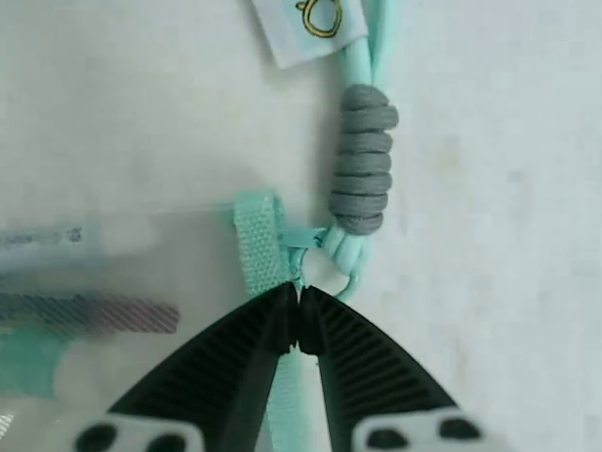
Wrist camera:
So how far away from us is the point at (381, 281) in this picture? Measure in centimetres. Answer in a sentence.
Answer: The camera is separated from the point at (381, 281) by 17.4 centimetres.
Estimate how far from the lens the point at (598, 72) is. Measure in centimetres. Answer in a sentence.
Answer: The z-distance from the camera to the point at (598, 72) is 15.3 centimetres.
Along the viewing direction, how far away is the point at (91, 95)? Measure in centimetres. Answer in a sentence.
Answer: The distance between the lens and the point at (91, 95) is 16.0 centimetres.
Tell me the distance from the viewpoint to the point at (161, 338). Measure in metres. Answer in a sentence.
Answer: The distance from the camera to the point at (161, 338) is 0.177 metres.
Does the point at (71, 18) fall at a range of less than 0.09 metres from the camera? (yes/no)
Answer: No.
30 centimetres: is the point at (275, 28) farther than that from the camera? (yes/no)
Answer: No.
